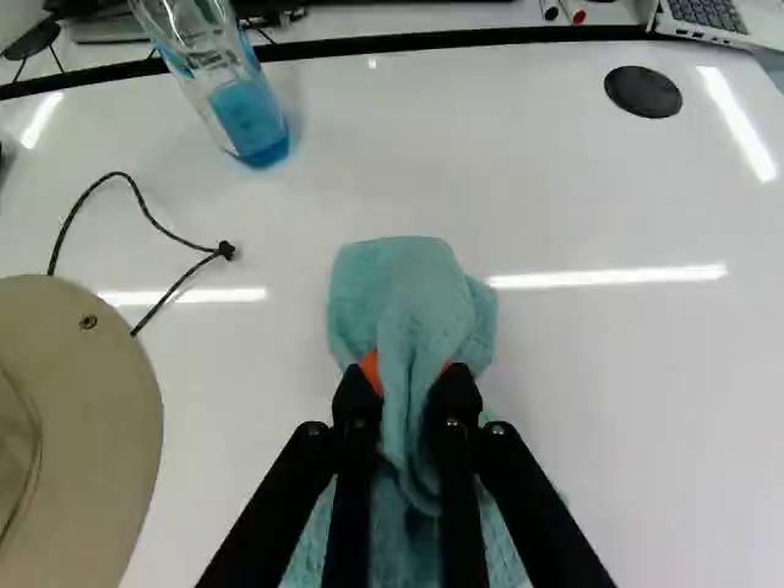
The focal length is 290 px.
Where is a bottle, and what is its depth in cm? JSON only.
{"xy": [202, 45], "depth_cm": 20.7}
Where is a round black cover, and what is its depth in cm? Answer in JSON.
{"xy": [641, 91], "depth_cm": 33.3}
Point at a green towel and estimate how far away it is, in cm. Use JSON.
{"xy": [404, 300], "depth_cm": 14.0}
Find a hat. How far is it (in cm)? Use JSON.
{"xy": [80, 398], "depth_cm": 22.5}
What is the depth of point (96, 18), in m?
0.349
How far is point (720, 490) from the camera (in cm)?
20.1
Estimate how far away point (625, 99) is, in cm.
32.9
